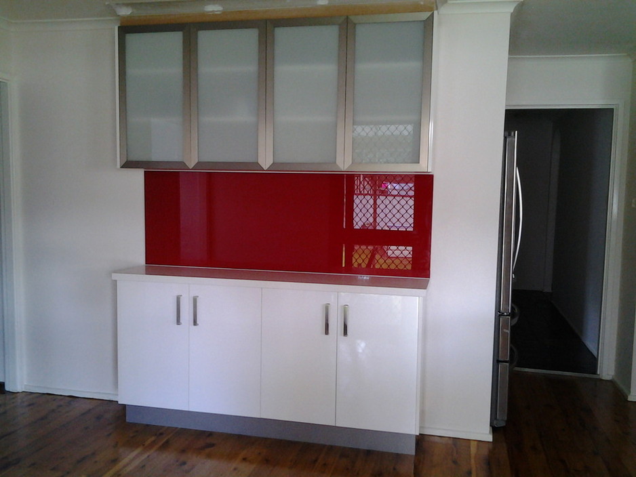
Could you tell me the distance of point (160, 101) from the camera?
3.09 m

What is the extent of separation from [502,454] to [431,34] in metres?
2.28

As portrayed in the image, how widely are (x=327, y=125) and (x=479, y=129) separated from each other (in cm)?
86

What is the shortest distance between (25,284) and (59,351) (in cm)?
51

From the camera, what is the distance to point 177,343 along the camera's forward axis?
10.1 ft

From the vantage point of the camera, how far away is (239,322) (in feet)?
9.84

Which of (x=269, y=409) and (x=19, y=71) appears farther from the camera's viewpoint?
(x=19, y=71)

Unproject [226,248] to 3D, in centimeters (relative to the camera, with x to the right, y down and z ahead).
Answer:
(-59, 6, 340)

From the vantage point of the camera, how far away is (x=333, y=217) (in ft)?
10.6

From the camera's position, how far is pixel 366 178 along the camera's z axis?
3.16 metres

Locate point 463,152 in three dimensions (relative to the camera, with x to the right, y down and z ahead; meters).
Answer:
(0.82, -0.49, 3.01)

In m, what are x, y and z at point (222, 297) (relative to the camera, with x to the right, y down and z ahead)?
(-0.54, 0.33, 3.01)

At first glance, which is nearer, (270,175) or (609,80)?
(270,175)

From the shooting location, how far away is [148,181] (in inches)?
134

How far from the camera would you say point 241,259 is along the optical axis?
3.38 m

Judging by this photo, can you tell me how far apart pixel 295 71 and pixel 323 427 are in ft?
6.48

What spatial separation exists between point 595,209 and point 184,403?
3.92 metres

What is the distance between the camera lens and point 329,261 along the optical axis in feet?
10.6

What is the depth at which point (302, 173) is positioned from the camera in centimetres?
323

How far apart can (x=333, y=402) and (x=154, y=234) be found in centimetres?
156

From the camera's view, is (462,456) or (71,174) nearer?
(462,456)
